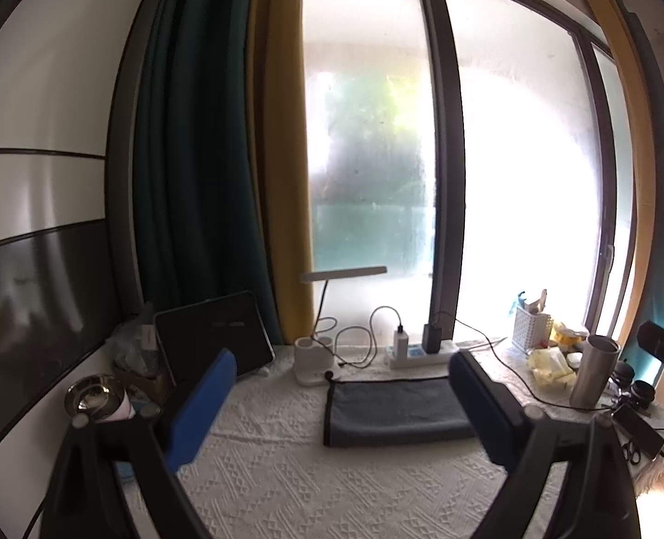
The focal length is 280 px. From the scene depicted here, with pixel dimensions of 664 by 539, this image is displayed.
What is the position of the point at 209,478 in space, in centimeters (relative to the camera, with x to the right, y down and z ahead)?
(-18.7, 31.1, 30.3)

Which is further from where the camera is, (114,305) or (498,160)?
(498,160)

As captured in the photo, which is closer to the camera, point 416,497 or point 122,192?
point 416,497

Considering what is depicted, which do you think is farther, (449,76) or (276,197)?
(449,76)

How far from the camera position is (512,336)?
68.6 centimetres

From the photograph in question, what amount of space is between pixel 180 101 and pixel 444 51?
0.755 m

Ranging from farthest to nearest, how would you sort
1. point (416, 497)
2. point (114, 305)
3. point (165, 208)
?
1. point (165, 208)
2. point (114, 305)
3. point (416, 497)

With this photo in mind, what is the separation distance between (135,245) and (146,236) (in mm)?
37

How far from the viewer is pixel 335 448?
0.395m

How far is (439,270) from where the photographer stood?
79.1 centimetres

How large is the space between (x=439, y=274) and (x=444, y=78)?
1.980ft

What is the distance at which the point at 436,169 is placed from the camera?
2.456 ft

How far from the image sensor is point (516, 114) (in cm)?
67.2

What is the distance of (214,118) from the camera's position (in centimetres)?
51.8

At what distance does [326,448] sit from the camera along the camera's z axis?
392 mm

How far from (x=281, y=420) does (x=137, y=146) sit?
66.8 cm

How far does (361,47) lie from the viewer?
0.651 metres

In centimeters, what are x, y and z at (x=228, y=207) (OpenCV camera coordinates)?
(-22.8, -13.8, 58.3)

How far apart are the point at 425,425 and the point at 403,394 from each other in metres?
0.115

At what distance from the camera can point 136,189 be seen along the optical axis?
517 mm

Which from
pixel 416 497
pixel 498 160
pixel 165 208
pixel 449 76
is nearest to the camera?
pixel 416 497

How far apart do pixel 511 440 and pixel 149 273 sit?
2.375 ft

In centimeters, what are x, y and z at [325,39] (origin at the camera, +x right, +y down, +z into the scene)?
(-2.5, -69.9, 64.1)
